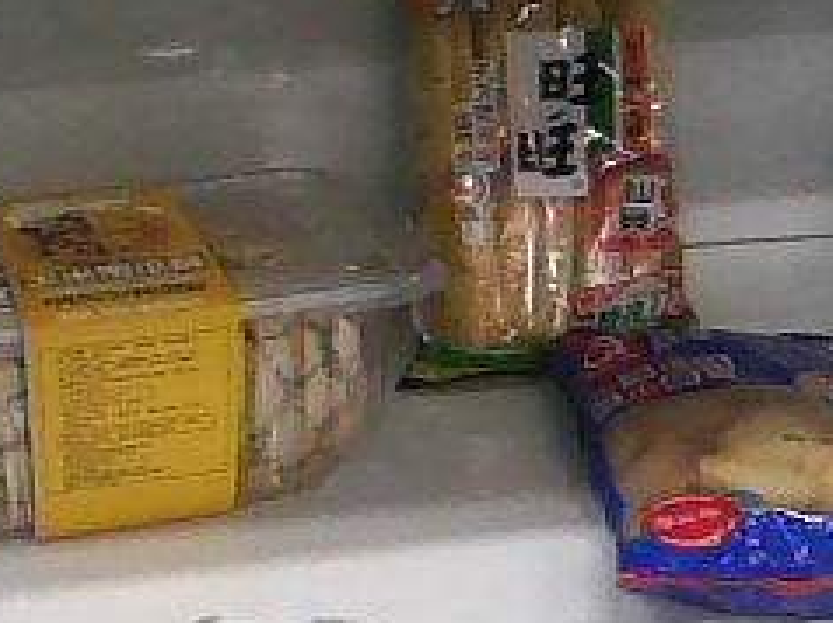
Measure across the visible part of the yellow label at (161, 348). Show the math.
Real size ≈ 7.3 cm
Endpoints: (29, 369), (240, 336)
Apparent size = sqrt((240 - 29)^2 + (369 - 336)^2) = 214 px
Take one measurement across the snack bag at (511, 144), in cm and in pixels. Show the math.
Real size ≈ 10.8 cm
Endpoints: (415, 147), (667, 140)
Apparent size = sqrt((667 - 415)^2 + (147 - 140)^2) = 252 px
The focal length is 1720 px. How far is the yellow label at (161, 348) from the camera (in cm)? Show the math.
Depth = focal length * real size / apparent size = 1720 * 7.3 / 214 = 58.7 cm
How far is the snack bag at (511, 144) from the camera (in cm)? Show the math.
Depth = focal length * real size / apparent size = 1720 * 10.8 / 252 = 73.7 cm
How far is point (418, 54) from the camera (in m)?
0.752
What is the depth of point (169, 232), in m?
0.653
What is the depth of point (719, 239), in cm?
85.6
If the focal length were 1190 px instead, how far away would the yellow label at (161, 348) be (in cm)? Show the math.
Depth = focal length * real size / apparent size = 1190 * 7.3 / 214 = 40.6 cm
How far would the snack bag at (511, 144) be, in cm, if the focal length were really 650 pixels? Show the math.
Depth = focal length * real size / apparent size = 650 * 10.8 / 252 = 27.9 cm
